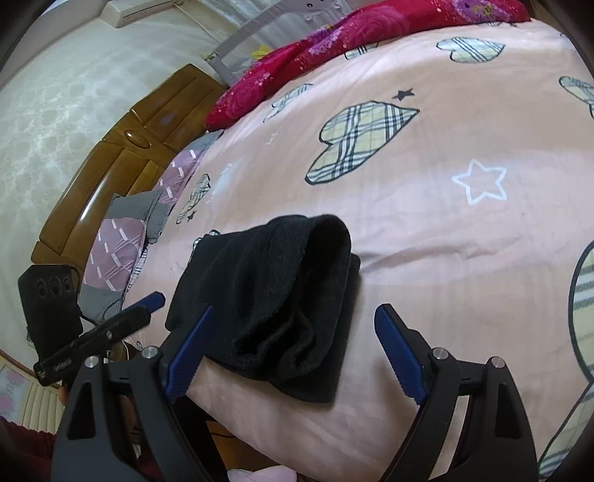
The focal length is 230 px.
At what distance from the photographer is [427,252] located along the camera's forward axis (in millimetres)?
167

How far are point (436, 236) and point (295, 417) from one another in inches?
8.16

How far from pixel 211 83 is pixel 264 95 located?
1.11 m

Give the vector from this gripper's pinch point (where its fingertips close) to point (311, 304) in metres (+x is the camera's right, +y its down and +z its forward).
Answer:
(0.011, 0.004, 0.023)

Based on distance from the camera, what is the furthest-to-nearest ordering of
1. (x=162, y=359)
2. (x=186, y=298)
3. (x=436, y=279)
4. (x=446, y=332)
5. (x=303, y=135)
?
(x=303, y=135), (x=186, y=298), (x=436, y=279), (x=446, y=332), (x=162, y=359)

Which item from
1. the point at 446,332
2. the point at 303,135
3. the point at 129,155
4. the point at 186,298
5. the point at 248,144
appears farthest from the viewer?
the point at 129,155

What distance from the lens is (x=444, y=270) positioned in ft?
0.49

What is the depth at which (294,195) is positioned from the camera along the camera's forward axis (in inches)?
13.58

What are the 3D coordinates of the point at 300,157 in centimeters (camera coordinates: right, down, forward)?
(1.2, -16.1, 39.9)

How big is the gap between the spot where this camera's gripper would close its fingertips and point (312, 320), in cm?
2.7

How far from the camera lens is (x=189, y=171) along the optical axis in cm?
92.9

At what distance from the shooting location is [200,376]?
0.874 feet

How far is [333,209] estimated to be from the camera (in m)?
0.27

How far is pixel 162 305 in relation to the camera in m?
0.22

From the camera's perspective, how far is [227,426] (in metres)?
0.21

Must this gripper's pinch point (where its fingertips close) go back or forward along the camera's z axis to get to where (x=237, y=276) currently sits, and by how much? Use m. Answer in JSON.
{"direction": "forward", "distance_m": 0.035}

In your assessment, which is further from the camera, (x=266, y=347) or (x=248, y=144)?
(x=248, y=144)

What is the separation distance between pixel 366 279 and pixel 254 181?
35.5 centimetres

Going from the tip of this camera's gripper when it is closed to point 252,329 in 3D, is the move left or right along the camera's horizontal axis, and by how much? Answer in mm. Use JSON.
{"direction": "left", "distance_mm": 28}

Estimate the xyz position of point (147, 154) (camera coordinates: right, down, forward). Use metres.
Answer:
(-0.888, -0.557, 1.101)

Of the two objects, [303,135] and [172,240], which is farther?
[172,240]

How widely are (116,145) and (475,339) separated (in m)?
1.60

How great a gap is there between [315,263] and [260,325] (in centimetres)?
5.6

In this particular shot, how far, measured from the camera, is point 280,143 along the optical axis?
49.2 cm

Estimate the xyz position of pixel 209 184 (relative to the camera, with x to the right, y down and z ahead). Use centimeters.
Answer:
(-26.7, -19.4, 67.6)

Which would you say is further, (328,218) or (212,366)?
(212,366)

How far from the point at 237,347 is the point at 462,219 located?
0.687 ft
